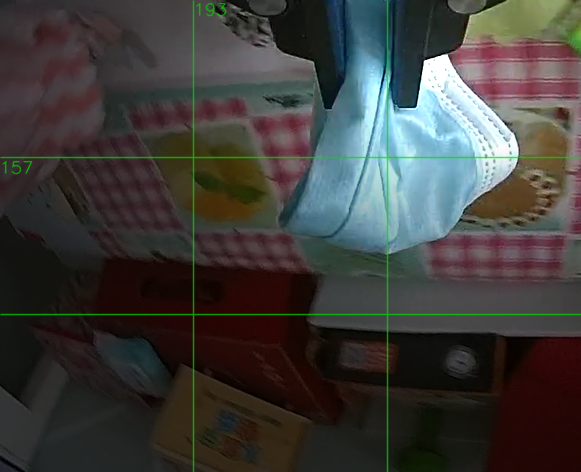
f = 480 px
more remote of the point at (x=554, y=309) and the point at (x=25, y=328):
the point at (x=25, y=328)
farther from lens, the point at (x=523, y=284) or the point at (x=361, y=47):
the point at (x=523, y=284)
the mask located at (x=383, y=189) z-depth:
114 mm
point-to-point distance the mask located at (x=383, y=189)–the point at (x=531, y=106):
231 mm
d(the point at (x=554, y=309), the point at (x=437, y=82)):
379 mm
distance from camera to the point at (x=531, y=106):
284 mm
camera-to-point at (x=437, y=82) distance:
115 mm
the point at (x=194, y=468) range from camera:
583 mm
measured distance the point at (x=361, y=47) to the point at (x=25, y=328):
1225 mm
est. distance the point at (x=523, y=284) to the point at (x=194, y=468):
476 mm
